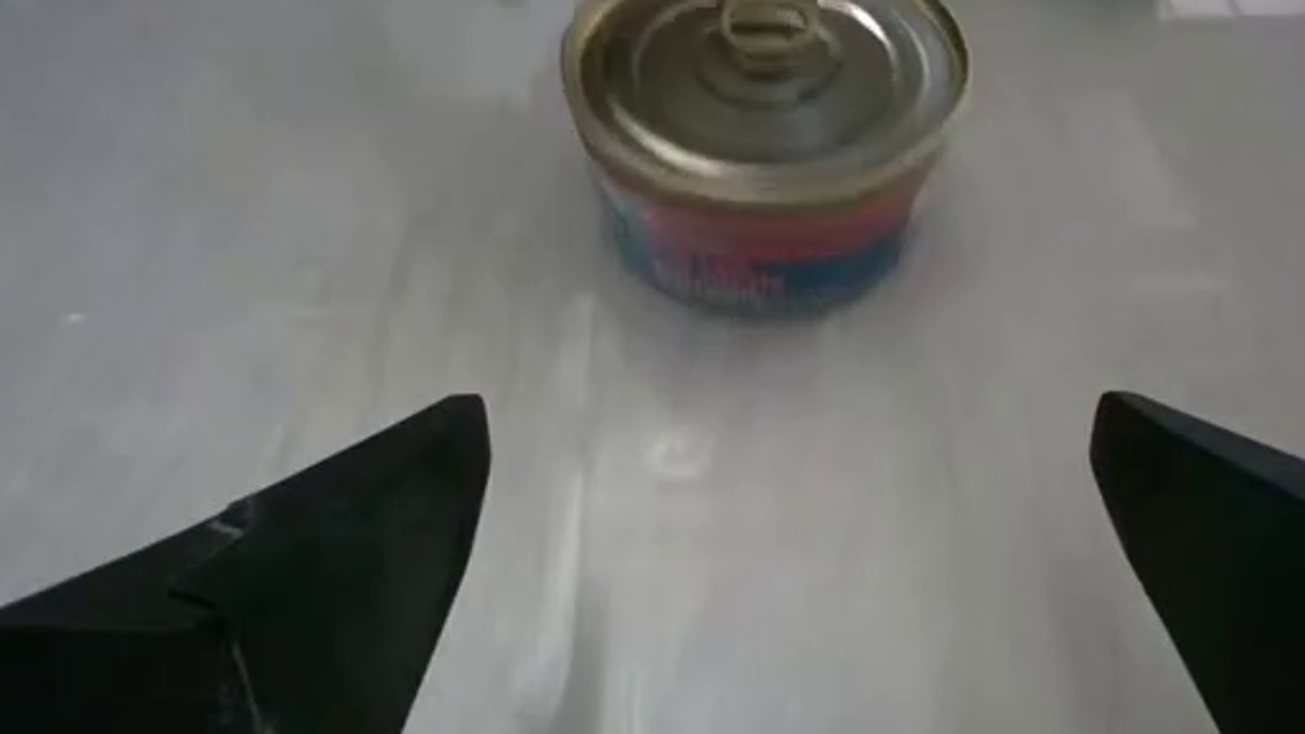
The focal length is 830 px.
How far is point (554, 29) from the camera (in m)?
0.261
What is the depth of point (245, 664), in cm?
6.0
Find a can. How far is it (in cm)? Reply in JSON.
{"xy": [768, 57], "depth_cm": 17.8}
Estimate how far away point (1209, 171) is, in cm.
22.5
